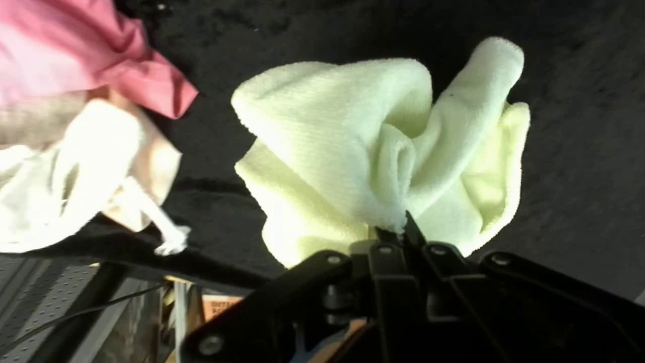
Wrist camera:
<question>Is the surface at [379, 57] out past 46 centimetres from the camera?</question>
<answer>No</answer>
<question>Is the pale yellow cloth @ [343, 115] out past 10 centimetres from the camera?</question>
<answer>Yes</answer>
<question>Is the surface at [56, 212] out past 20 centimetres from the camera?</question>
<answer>Yes</answer>
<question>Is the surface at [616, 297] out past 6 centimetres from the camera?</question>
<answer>Yes</answer>
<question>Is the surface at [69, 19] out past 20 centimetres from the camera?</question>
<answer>Yes</answer>
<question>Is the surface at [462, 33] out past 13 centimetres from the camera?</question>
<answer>Yes</answer>
